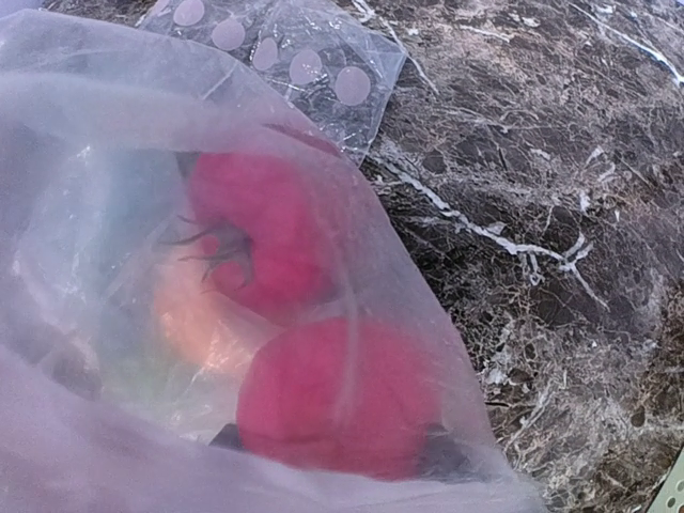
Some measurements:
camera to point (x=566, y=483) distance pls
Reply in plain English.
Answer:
Point (x=566, y=483) lies at roughly 7.5 in from the camera.
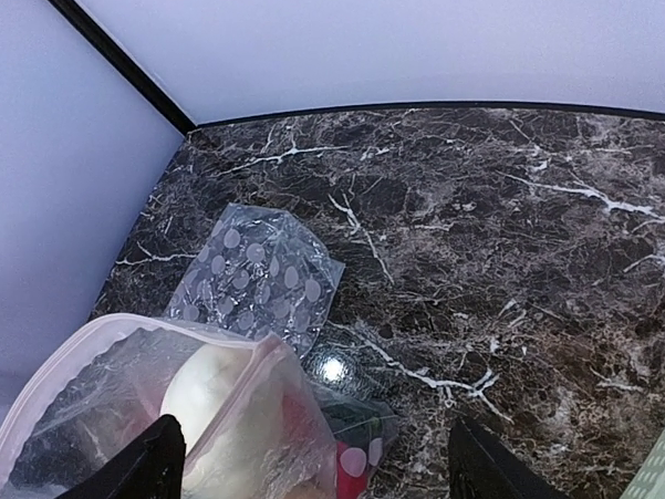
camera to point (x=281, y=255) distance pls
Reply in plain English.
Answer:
Point (x=281, y=255) lies at roughly 18.9 in from the camera.
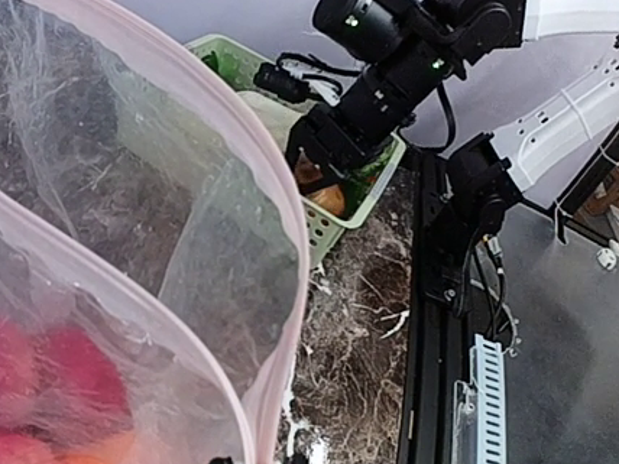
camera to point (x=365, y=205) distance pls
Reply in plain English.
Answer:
Point (x=365, y=205) lies at roughly 18.6 in from the camera.
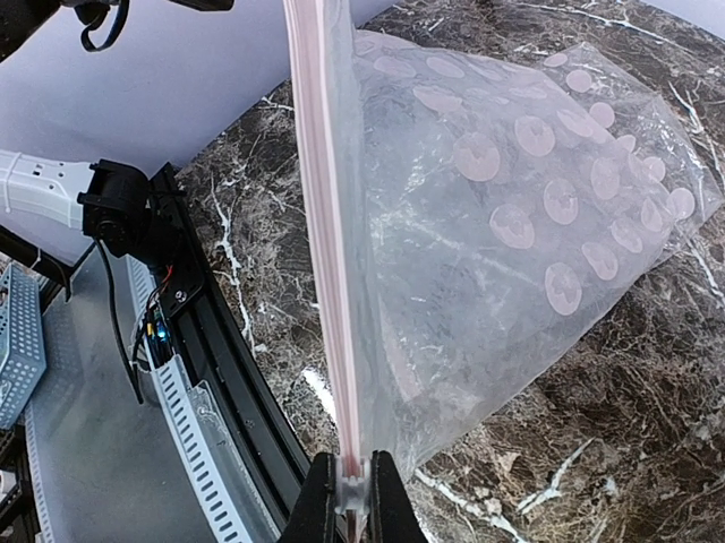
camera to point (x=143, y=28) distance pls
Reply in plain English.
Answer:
Point (x=143, y=28) lies at roughly 17.0 in from the camera.
